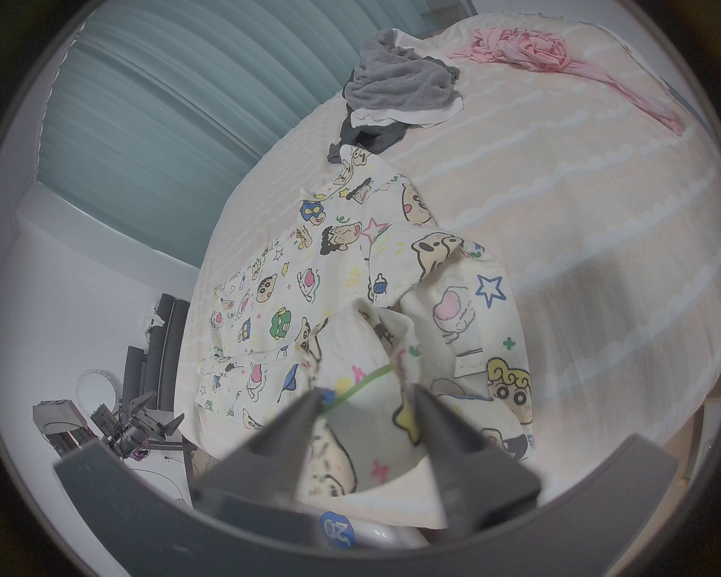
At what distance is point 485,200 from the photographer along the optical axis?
157 millimetres

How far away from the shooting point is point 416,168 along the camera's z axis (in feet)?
0.72

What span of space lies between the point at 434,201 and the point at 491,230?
0.228 ft

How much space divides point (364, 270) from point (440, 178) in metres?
0.14

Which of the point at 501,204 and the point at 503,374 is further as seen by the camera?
the point at 501,204

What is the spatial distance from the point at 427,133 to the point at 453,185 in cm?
13.5

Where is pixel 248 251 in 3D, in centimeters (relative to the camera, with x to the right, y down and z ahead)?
(-28.4, -9.6, 44.9)

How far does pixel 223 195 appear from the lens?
1391 millimetres

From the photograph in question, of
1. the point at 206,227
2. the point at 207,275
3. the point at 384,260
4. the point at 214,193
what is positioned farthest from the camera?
the point at 206,227

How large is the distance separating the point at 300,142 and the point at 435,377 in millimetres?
822

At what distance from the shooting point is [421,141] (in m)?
0.24

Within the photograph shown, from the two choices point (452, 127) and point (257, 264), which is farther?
point (257, 264)

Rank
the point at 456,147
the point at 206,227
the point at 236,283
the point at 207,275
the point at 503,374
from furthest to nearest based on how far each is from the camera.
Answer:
the point at 206,227, the point at 207,275, the point at 236,283, the point at 456,147, the point at 503,374

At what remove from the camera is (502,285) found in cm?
12.7

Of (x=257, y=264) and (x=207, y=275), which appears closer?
(x=257, y=264)

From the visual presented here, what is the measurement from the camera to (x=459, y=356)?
0.13m

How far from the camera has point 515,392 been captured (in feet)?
0.32

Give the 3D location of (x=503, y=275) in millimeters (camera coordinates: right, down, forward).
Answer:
(111, -10, 129)

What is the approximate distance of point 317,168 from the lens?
0.39 meters

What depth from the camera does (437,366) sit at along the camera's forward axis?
0.12 metres

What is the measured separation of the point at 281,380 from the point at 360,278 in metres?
0.14

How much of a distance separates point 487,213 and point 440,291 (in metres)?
0.09

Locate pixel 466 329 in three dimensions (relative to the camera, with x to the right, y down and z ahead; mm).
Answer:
(79, 30, 132)
